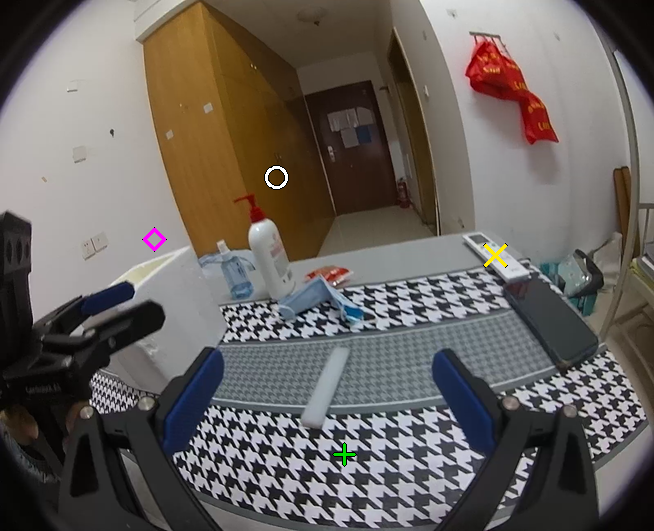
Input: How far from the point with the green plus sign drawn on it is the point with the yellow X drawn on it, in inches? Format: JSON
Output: {"estimate_in": 15.0}
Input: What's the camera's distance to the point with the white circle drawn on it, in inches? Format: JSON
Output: {"estimate_in": 74.3}
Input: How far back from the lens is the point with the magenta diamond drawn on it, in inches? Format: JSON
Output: {"estimate_in": 51.4}
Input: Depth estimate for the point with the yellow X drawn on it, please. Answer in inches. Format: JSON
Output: {"estimate_in": 14.2}
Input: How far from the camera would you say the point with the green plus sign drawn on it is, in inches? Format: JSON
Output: {"estimate_in": 7.2}
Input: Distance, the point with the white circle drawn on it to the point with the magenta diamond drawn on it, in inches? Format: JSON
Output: {"estimate_in": 41.9}
